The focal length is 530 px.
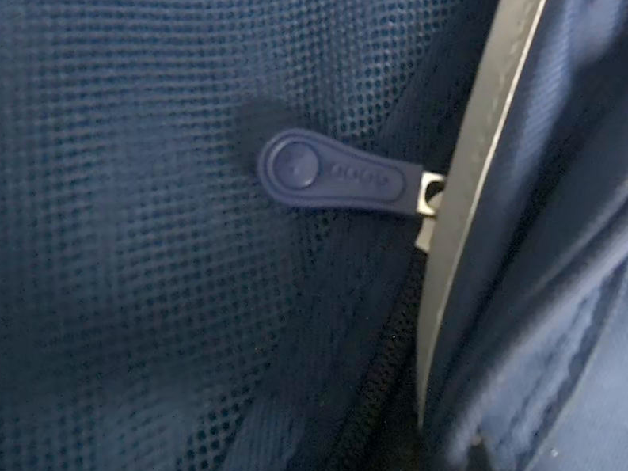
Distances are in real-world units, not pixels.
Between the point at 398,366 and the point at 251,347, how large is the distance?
0.029 metres

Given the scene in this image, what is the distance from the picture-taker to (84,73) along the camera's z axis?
97mm

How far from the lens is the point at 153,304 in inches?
4.26

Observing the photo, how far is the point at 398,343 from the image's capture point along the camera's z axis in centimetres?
11.0

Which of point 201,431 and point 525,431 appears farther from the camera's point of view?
point 201,431

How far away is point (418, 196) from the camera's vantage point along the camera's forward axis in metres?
0.102

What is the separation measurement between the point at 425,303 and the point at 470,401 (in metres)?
0.018

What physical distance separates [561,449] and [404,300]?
0.037 metres

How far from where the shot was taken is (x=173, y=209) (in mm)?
105

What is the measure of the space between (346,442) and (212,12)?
3.23 inches

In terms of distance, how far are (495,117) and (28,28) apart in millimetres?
79

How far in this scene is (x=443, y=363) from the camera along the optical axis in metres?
0.091

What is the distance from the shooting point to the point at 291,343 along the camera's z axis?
11.4 centimetres

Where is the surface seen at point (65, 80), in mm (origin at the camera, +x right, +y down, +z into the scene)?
(-40, -25, 96)

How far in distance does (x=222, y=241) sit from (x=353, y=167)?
0.028m

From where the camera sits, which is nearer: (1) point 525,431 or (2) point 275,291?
(1) point 525,431

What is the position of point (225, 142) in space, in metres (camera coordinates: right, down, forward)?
(-0.016, -0.017, 0.104)

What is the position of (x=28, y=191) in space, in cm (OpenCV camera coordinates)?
(-4.5, -0.8, 9.9)

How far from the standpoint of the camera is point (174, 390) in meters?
0.113

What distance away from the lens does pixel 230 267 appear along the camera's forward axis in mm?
110

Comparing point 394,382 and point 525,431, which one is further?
point 394,382
